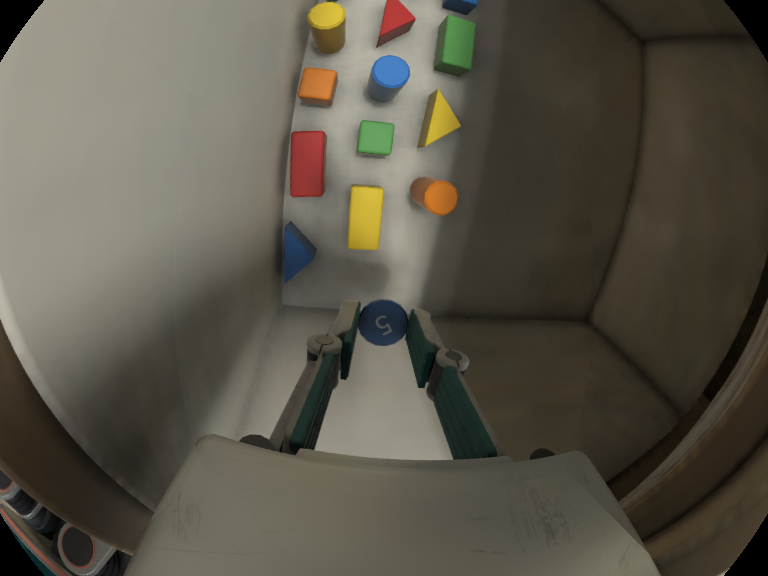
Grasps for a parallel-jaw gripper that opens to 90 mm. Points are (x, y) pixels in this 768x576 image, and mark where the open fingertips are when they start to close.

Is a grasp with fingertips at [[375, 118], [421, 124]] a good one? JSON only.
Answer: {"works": false, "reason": "finger_hits_object"}

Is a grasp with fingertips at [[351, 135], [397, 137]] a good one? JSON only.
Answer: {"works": true}

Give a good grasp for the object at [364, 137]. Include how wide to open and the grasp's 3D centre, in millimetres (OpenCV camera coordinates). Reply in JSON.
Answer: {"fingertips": [[346, 137], [400, 143]], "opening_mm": 52, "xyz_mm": [-10, -139, 225]}

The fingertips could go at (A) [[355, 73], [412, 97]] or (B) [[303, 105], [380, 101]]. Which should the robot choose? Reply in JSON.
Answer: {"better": "A", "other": "finger_hits_object"}

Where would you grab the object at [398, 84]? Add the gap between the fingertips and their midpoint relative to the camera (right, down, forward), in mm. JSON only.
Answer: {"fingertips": [[358, 71], [412, 93]], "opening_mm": 51, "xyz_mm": [1, -176, 182]}

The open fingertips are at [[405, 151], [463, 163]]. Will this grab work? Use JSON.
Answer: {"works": false, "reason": "slips"}

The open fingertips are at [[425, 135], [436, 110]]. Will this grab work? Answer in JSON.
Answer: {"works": false, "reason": "too_narrow"}

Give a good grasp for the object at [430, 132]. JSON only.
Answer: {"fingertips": [[412, 117], [461, 131]]}

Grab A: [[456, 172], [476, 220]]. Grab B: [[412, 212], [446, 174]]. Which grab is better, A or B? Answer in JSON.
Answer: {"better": "B", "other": "slips"}

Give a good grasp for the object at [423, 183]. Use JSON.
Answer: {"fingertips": [[420, 218], [440, 169]]}

